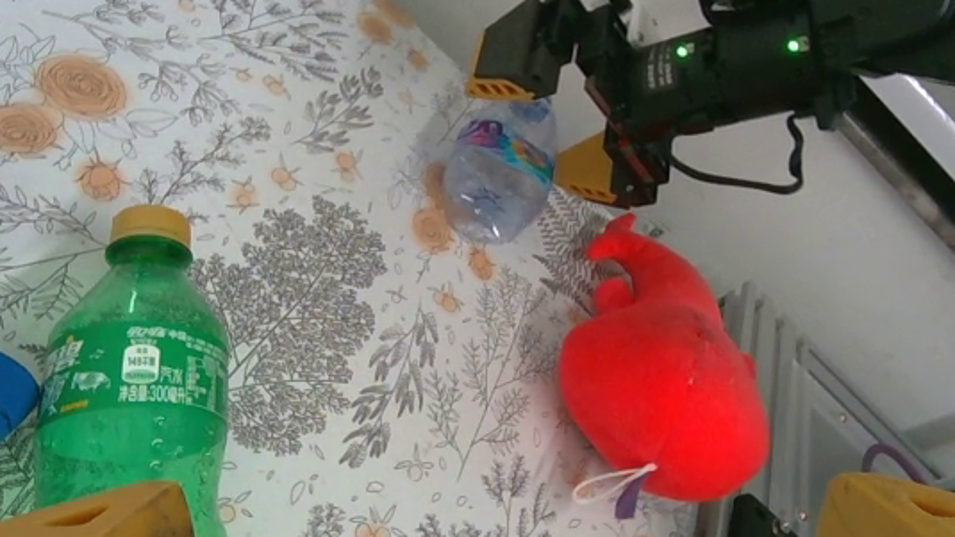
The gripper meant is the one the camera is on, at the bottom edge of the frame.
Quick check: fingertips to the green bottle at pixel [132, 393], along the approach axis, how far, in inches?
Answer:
4.5 in
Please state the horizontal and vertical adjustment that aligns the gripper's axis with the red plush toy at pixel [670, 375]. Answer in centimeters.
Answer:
right: 9.1 cm / down: 14.7 cm
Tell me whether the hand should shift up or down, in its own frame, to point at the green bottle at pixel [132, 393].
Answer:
down
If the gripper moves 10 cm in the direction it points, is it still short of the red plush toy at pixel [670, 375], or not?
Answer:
yes
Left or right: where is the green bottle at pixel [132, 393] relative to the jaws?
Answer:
left
